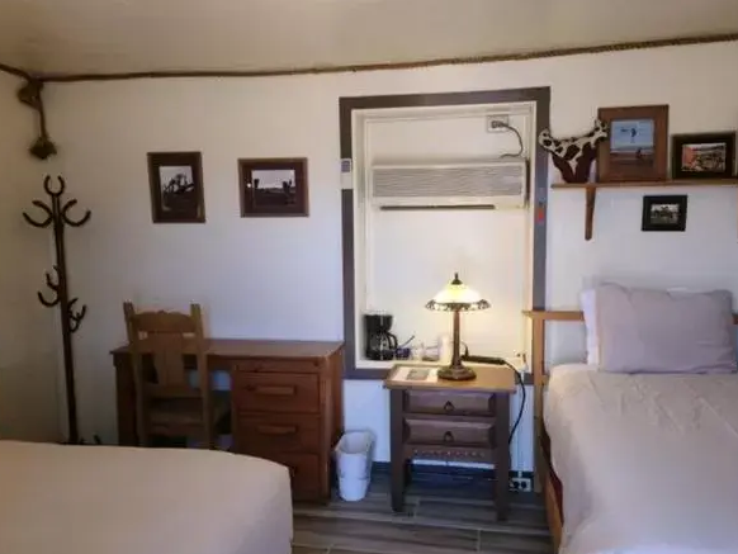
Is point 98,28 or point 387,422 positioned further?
point 387,422

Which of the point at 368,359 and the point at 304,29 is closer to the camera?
the point at 304,29

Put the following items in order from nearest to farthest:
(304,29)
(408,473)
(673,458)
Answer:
1. (673,458)
2. (304,29)
3. (408,473)

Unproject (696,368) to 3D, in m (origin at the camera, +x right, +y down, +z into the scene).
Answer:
(1.41, 0.39, 2.57)

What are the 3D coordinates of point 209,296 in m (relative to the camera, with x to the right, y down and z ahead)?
(-0.89, 0.11, 3.34)

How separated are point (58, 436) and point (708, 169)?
378cm

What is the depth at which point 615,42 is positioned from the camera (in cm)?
275

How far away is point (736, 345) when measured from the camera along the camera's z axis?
2749mm

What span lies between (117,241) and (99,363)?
28.9 inches

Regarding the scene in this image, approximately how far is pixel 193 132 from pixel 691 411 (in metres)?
2.69

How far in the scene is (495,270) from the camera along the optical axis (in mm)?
3136

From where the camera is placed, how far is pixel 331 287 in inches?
126

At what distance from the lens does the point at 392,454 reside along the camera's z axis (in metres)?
2.80

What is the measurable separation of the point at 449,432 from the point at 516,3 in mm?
1843

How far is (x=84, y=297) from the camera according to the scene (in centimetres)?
345

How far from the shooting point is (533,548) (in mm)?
2499

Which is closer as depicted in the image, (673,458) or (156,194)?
(673,458)

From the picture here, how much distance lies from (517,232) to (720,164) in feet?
3.17

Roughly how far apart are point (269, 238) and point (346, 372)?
837 millimetres

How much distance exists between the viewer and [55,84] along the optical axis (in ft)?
10.9

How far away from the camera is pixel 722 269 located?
284 cm

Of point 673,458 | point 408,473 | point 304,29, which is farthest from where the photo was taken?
point 408,473

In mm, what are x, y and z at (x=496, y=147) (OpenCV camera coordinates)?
(655, -665, 3066)
